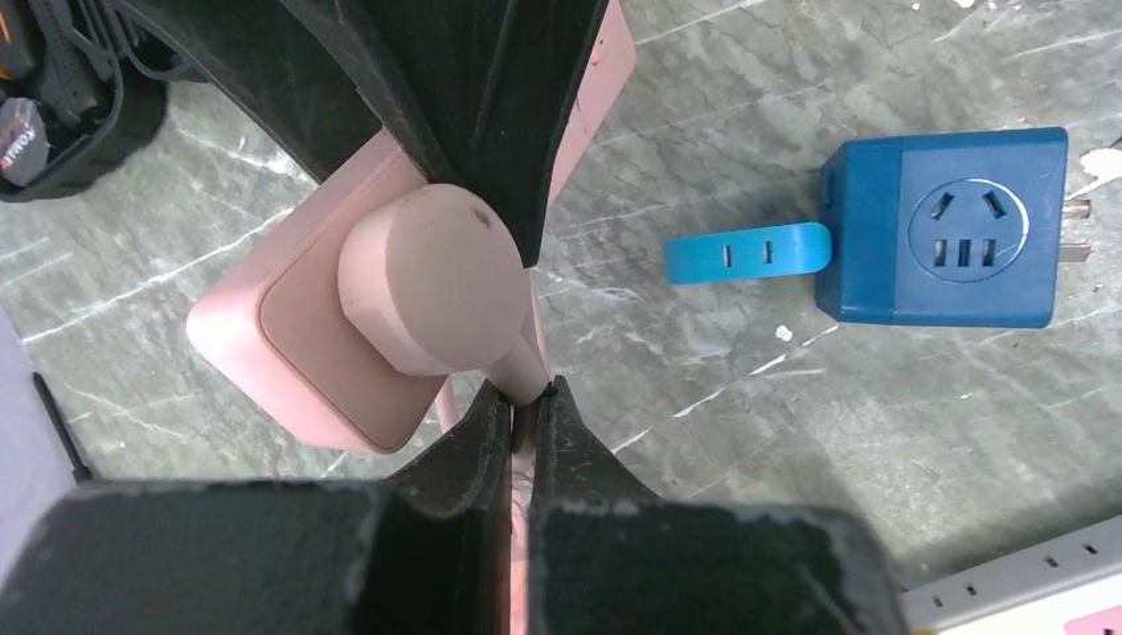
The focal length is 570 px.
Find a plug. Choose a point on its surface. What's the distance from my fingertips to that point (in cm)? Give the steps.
Where the fingertips would meet: pixel (536, 388), depth: about 14.9 cm
Plug: pixel (941, 201), depth: about 17.4 cm
Forward = object depth - fingertip depth = 17.4 - 14.9 = 2.5 cm
Right of the fingertips: about 12.3 cm
Down from the fingertips: about -5.4 cm
Straight-line distance = sqrt(forward^2 + right^2 + down^2) = sqrt(2.5^2 + 12.3^2 + (-5.4)^2) = 13.7 cm
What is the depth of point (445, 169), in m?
0.110
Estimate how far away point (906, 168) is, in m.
0.174
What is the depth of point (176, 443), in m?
0.375
